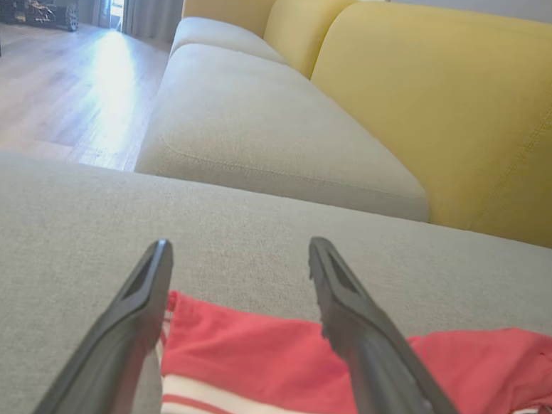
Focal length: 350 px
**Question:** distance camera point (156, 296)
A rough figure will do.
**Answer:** 8 centimetres

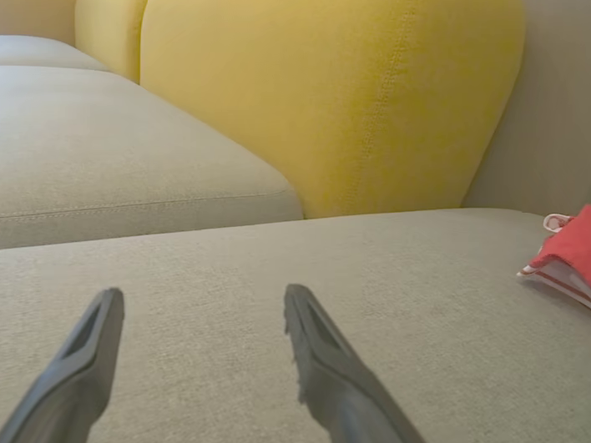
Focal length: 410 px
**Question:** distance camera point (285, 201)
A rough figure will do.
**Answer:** 68 centimetres

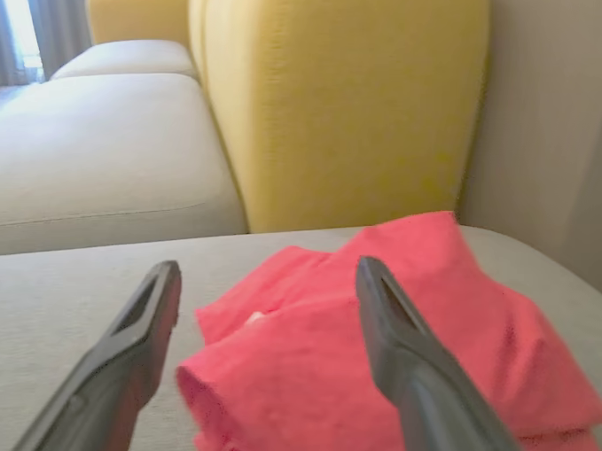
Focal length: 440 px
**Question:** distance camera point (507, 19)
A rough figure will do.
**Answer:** 56 centimetres

